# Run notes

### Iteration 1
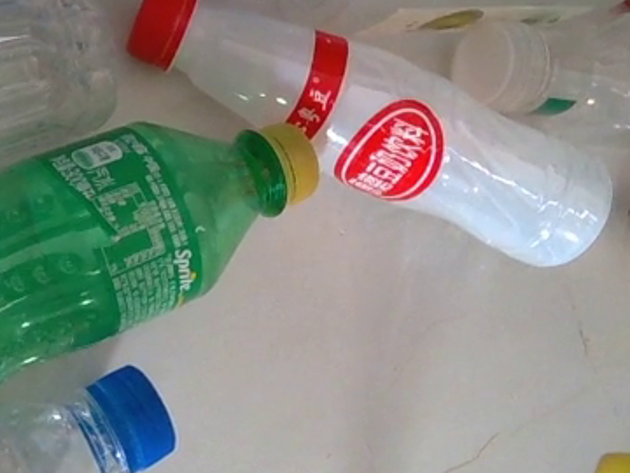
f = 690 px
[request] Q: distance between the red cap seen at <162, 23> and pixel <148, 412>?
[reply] 5.2 in
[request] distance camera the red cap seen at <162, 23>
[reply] 9.4 in
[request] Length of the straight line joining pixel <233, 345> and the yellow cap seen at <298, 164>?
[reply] 3.1 in
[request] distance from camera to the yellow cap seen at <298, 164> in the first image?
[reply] 9.4 in
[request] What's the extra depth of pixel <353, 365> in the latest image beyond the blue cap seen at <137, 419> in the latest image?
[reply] 3.8 in

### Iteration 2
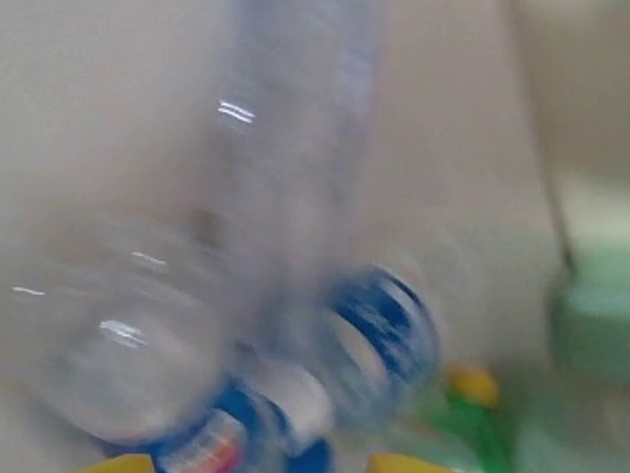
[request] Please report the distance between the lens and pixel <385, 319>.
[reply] 11.8 in
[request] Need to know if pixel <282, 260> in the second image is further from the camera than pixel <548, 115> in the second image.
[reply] no
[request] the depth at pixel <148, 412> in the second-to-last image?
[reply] 8.1 in
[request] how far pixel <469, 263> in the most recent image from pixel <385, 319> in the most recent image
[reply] 8.6 in
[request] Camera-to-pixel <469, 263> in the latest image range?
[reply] 19.8 in
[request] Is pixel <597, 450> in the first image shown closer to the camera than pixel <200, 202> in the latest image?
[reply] no
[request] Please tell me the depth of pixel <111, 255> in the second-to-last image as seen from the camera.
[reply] 7.3 in
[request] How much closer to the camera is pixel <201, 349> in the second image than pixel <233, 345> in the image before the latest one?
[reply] 2.7 in
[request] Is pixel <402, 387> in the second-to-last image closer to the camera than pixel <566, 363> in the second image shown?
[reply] yes
